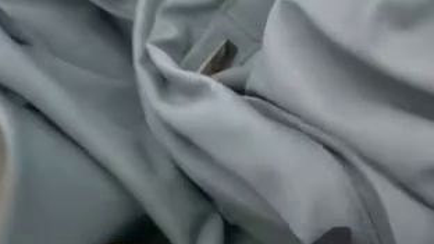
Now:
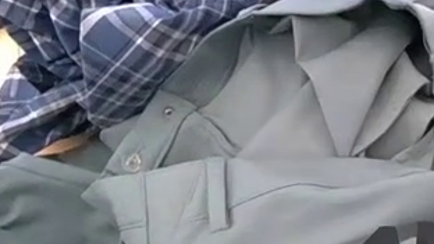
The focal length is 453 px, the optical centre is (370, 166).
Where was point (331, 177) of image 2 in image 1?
out of view
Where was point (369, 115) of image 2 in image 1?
out of view
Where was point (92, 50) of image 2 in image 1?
out of view
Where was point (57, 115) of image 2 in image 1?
out of view
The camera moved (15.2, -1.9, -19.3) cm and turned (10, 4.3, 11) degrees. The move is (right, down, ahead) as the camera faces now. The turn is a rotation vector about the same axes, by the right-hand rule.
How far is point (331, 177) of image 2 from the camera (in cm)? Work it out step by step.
Match in image 1: out of view, so can't triangulate
Depth by eye ≈ 29.4 cm
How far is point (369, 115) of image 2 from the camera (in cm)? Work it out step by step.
Match in image 1: out of view, so can't triangulate
Depth by eye ≈ 31.6 cm
